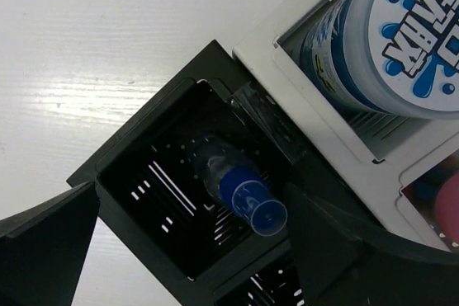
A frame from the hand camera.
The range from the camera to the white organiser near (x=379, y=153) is 0.151 m.
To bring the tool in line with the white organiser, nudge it right.
